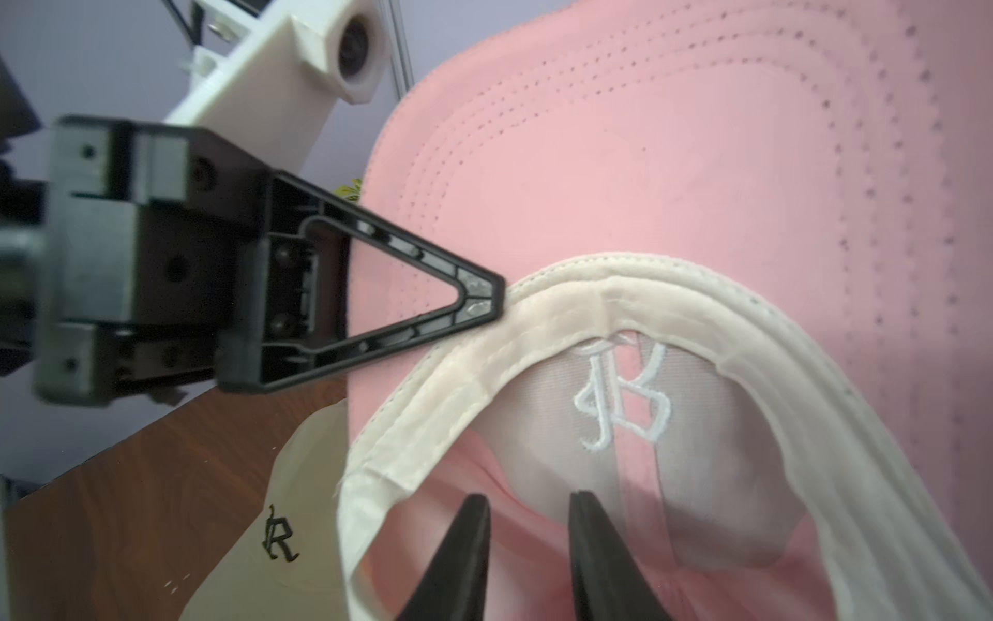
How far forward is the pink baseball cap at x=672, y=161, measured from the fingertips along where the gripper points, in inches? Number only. 1.9
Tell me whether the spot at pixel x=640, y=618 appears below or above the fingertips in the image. below
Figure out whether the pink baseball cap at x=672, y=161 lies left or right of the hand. right
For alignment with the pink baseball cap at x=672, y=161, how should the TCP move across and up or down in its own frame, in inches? 1.8 to the right, 3.1 up
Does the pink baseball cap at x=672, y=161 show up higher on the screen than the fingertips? yes
